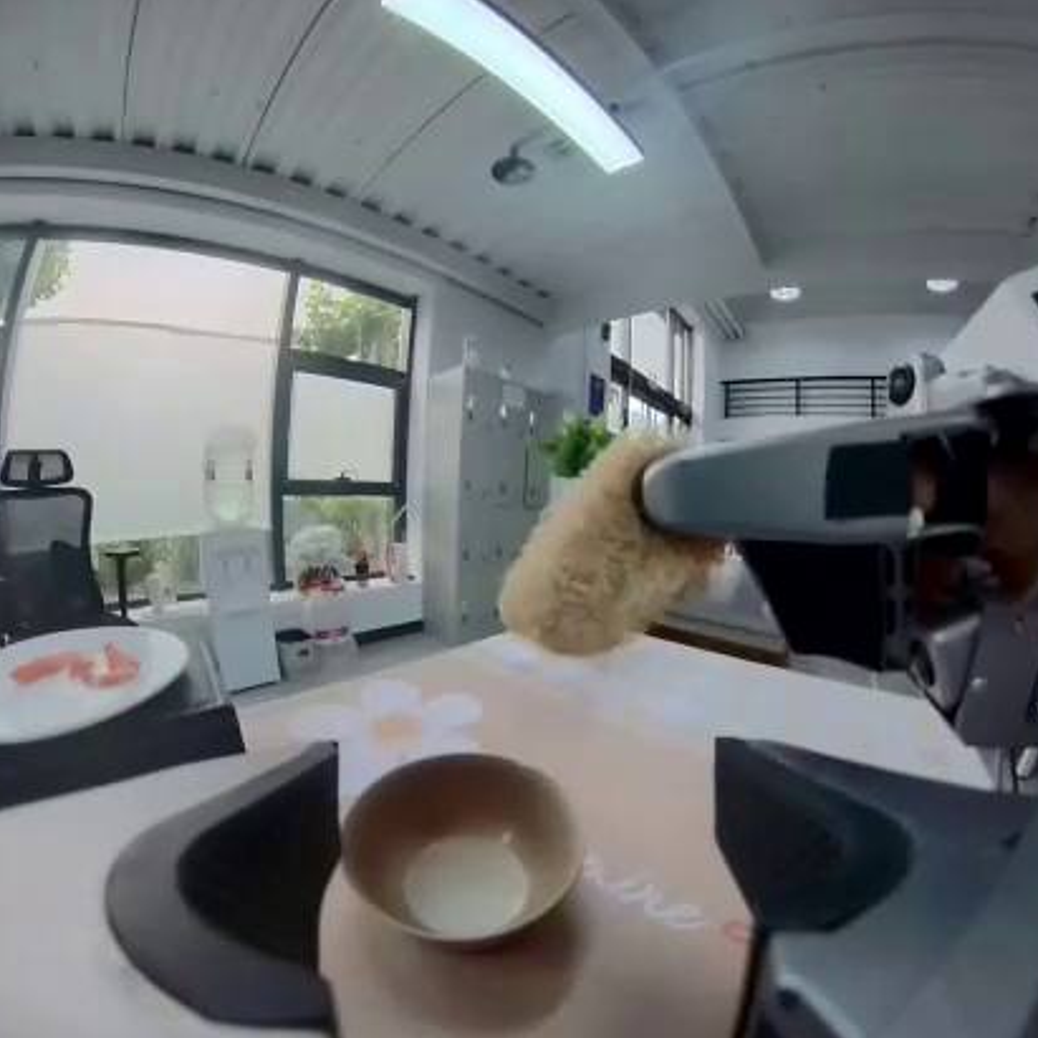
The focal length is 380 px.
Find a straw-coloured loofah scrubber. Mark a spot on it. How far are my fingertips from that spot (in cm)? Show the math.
Where the fingertips would meet: at (562, 733), depth ≈ 11.0 cm
Straw-coloured loofah scrubber: at (597, 577), depth ≈ 12.6 cm
Ahead = object depth - fingertip depth = 12.6 - 11.0 = 1.6 cm
Right of the fingertips ≈ 1.2 cm
Down from the fingertips ≈ -4.7 cm
Distance = sqrt(ahead^2 + right^2 + down^2) = sqrt(1.6^2 + 1.2^2 + (-4.7)^2) = 5.1 cm
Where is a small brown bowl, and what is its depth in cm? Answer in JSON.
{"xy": [460, 849], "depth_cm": 17.6}
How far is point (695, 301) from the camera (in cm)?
240.9
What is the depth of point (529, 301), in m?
2.994
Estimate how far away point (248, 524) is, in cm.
163.4
